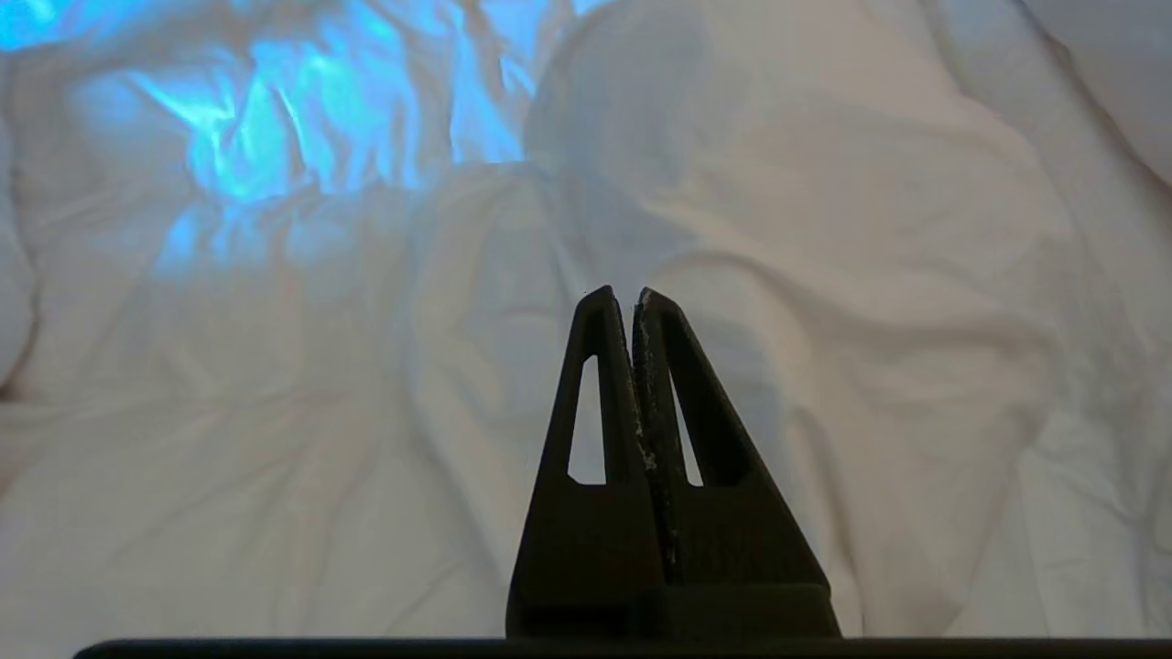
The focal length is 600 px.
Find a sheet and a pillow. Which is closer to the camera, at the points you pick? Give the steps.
Sheet: pixel (327, 225), depth ≈ 64.7 cm
Pillow: pixel (1112, 35), depth ≈ 51.6 cm
Compare the depths: 51.6 < 64.7
Closer to the camera: pillow
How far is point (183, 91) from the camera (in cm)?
84.2
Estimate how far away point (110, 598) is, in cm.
43.0
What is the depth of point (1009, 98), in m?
0.55
